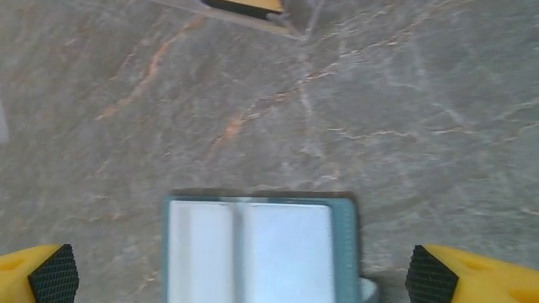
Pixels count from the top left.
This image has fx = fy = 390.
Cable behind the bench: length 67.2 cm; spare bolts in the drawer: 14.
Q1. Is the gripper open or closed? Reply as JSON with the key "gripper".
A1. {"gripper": "open"}

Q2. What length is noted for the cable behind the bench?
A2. The cable behind the bench is noted as 67.2 cm long.

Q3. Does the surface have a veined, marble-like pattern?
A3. Yes, the surface has a veined, marble-like pattern.

Q4. Depth of the spot at <257, 273> from the viewer, in mm? No need to be exact.
A4. 243

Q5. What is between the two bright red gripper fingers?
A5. The gripper fingers are yellow with black pads, not red, and between them is an object with white panels and a teal border.

Q6. Which way is the spot at <257, 273> from the gripper, left or right?
A6. right

